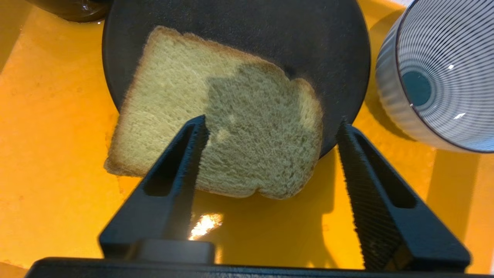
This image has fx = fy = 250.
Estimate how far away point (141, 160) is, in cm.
15.2
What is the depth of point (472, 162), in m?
0.19
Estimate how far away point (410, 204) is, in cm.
7.9
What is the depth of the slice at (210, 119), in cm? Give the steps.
Real size ≈ 13.1 cm
Opposite edges: (126, 96), (319, 151)
Size in pixels = √((319 − 126)² + (151 − 96)²) = 201 px
Depth = focal length × real size ÷ size in pixels = 250 × 13.1 ÷ 201 = 16.3 cm
